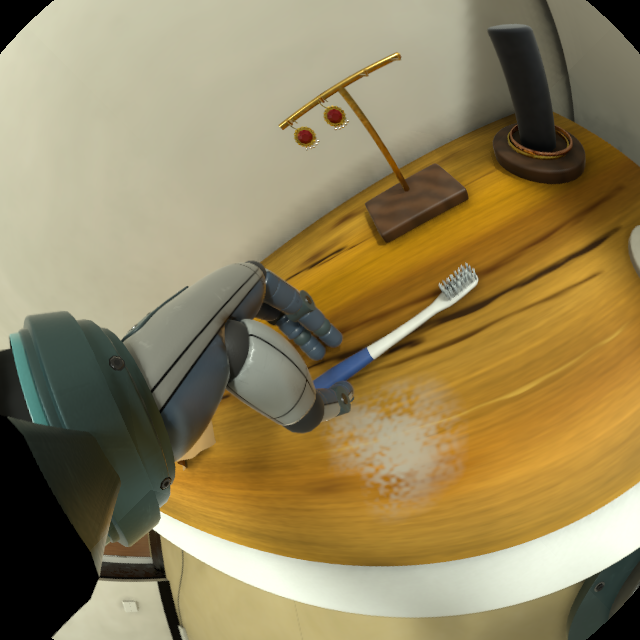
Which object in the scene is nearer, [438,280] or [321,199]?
[438,280]

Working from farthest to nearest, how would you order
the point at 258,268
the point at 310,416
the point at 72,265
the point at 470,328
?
the point at 72,265 > the point at 470,328 > the point at 258,268 > the point at 310,416

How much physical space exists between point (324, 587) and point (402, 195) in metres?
0.360

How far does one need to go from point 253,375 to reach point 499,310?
15.0 cm

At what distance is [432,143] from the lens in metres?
0.221

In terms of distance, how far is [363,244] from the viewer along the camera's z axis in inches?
9.20

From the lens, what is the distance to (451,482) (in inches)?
4.35

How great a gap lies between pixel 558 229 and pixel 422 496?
0.679 feet

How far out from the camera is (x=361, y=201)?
26.4cm

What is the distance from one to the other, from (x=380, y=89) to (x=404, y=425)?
298 millimetres

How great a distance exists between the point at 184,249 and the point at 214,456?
0.896ft

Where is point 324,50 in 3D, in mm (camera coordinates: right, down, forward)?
(4, -246, 134)

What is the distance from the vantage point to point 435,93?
0.168 meters

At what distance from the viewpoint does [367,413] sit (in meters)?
0.163

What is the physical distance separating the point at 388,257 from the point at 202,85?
248 mm

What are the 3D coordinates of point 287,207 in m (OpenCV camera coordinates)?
(-0.040, -0.137, 0.283)

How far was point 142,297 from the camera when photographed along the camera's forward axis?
0.365m

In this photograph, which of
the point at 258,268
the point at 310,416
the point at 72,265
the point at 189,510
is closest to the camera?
the point at 310,416

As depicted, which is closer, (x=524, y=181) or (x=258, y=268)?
(x=258, y=268)

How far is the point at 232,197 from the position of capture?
259 millimetres

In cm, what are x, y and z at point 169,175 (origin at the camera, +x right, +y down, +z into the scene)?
(-17.1, -16.4, 21.6)

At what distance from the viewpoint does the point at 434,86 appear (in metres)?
0.161

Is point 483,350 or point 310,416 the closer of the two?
point 310,416
